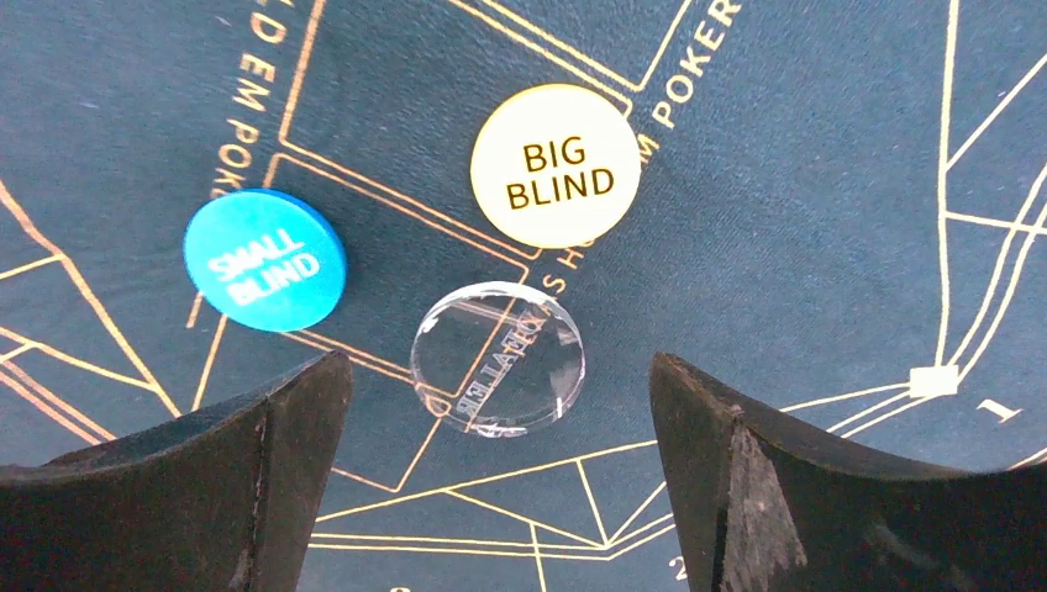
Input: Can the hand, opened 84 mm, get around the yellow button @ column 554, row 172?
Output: yes
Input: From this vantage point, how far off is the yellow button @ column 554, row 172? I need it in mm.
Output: roughly 161 mm
